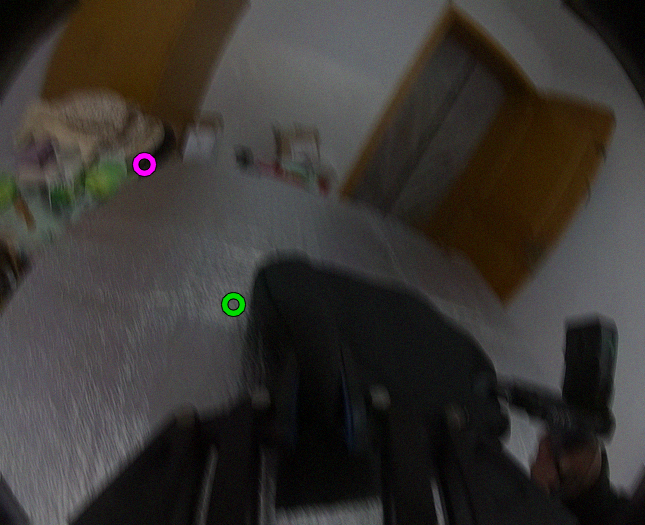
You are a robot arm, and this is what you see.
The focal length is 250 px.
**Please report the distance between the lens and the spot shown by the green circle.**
21.9 centimetres.

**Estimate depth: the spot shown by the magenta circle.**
50.7 centimetres.

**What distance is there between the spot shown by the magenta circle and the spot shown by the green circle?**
61.4 centimetres.

